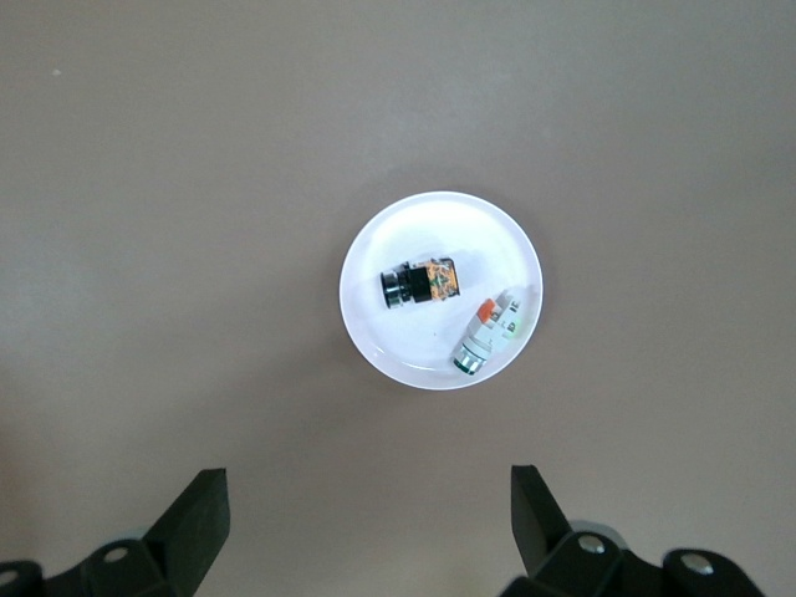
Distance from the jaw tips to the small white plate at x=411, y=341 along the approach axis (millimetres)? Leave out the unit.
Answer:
301
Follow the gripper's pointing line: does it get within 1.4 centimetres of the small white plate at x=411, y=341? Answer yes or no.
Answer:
No
